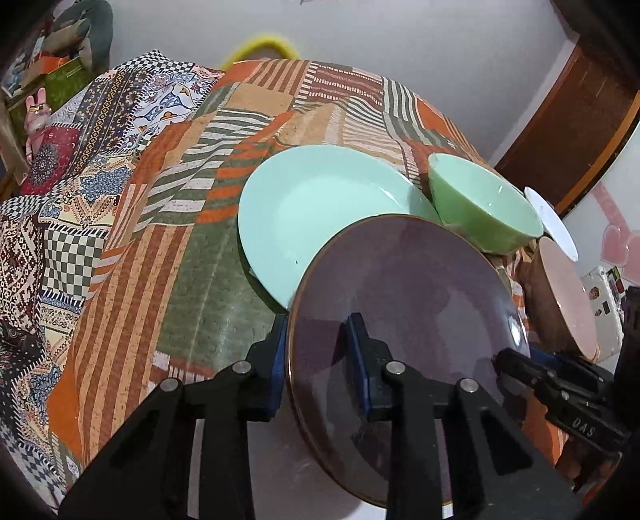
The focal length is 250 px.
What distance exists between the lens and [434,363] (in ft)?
0.428

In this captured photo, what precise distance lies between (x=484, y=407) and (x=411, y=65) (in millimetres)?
1652

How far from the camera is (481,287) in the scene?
162 millimetres

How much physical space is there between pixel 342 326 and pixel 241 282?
6.9 centimetres

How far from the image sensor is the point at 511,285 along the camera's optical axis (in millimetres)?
175

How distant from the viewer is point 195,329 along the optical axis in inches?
4.91

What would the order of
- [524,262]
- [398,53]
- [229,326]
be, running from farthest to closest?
[398,53], [524,262], [229,326]

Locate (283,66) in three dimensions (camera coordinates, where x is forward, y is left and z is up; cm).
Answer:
(46.5, 9.2, 47.2)

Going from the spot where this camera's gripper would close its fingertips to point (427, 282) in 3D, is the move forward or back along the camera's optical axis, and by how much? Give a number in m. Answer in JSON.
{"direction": "forward", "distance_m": 0.027}

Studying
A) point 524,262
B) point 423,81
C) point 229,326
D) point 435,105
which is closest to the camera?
point 229,326

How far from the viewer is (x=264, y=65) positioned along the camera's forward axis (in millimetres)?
459

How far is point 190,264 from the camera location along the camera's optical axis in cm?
15.4

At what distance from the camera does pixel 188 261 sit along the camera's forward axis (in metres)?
0.156

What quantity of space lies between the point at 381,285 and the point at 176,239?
15.6 cm

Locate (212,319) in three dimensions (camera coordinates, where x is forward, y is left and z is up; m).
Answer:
(0.130, 0.063, -0.036)

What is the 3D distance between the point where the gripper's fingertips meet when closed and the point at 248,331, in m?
0.042

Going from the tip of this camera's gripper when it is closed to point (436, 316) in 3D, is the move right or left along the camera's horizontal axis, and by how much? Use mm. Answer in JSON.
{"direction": "right", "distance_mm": 77}

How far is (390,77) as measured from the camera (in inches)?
44.94

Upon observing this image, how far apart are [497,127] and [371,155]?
2.169m

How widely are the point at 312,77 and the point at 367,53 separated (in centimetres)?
92.3

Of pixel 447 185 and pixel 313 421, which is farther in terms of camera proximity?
pixel 447 185

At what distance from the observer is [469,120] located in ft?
4.733

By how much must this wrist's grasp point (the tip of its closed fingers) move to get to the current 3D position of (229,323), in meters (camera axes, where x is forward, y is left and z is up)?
(0.002, 0.053, -0.003)

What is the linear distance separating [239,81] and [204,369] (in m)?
0.533

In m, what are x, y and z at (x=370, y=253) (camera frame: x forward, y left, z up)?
(0.147, -0.030, 0.003)

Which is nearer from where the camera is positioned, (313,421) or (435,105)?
(313,421)

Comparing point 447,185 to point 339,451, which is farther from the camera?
point 447,185
